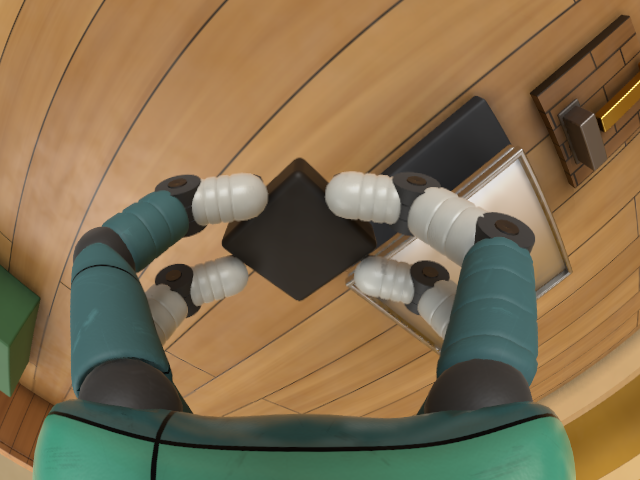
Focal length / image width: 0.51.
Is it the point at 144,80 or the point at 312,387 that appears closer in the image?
the point at 144,80

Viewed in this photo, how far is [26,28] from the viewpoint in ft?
0.537

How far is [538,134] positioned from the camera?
9.75 inches

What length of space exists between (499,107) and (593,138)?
3.70 inches

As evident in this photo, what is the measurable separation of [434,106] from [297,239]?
0.186 m

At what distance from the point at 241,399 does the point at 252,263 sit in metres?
0.455

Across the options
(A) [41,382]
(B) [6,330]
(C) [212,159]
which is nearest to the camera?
(C) [212,159]

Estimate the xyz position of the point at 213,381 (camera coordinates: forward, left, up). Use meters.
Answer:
(0.457, 0.166, -0.221)

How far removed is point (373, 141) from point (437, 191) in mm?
174

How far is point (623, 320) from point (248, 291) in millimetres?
721

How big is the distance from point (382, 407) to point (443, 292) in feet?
1.650

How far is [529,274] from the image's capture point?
63 mm

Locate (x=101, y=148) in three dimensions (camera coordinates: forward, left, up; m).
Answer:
(0.243, 0.200, 0.084)

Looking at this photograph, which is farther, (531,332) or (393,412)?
(393,412)

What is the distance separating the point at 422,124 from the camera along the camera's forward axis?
246 mm

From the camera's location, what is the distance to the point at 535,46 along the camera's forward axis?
0.658 ft

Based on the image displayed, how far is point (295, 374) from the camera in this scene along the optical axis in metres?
0.444

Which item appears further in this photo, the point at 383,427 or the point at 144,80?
the point at 144,80

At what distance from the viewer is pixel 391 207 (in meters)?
0.100

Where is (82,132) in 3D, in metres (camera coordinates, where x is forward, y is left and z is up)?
(0.232, 0.218, 0.099)

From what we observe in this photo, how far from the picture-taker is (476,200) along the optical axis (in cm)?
20.6

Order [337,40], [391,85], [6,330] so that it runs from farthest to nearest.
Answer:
[6,330], [391,85], [337,40]

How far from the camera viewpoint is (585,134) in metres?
0.203
